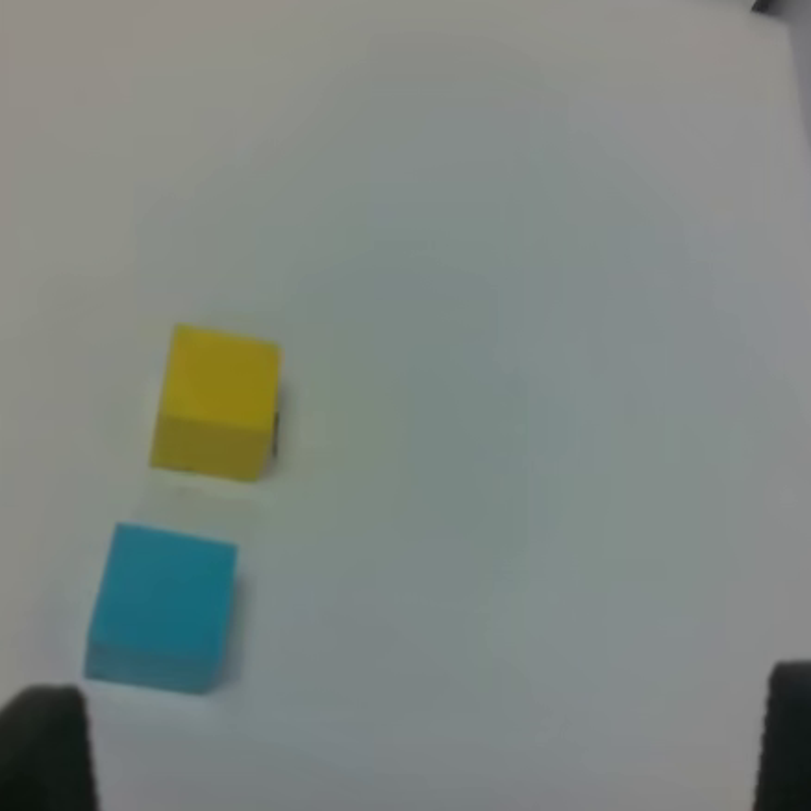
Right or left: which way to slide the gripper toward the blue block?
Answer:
Left
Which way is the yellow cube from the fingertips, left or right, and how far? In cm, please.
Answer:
5.0 cm left
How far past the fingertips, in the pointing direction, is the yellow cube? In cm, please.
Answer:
26.2 cm
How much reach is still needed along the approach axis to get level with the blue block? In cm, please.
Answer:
21.1 cm
